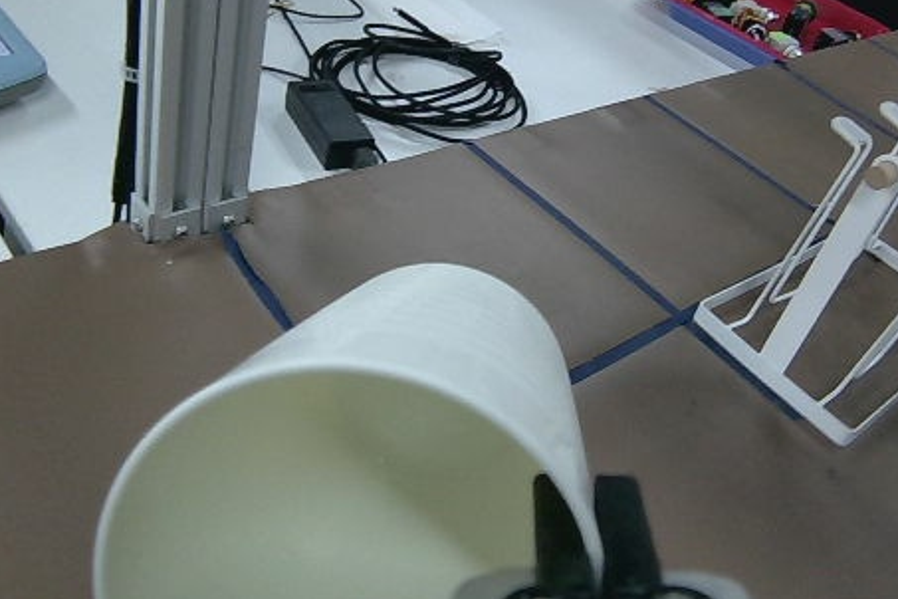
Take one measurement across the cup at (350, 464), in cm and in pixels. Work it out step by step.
Actual span ~ 8.1 cm
Endpoints: (104, 512), (575, 422)
Apparent span = sqrt((575 - 104)**2 + (512 - 422)**2) = 480 px
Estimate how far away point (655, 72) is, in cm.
115.8
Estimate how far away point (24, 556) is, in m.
0.393
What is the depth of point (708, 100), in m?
0.951
